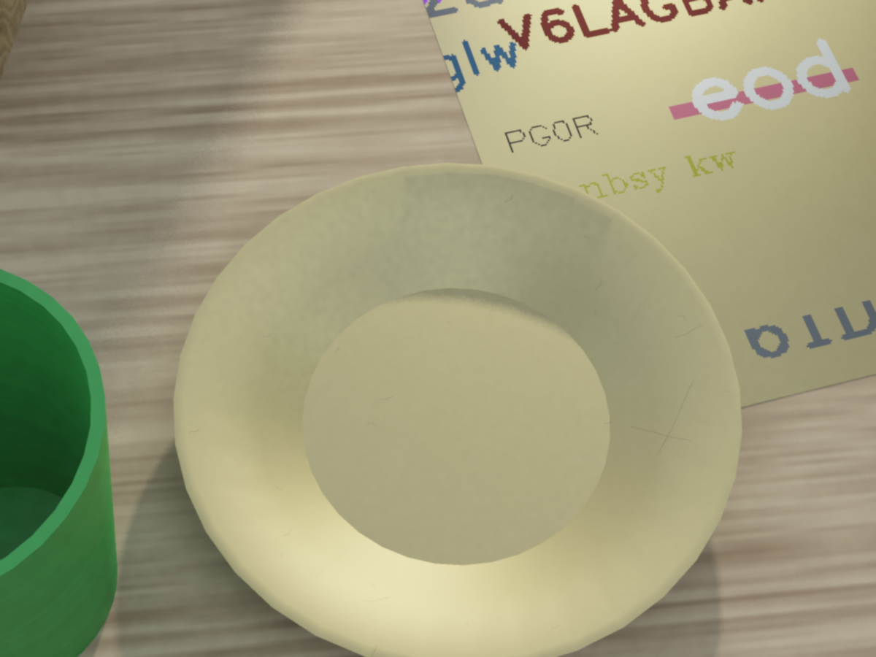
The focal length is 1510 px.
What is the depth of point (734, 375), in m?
0.42
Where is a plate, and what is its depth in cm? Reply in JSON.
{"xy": [457, 415], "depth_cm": 42.7}
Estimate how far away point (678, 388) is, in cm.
42.2
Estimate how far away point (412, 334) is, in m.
0.44
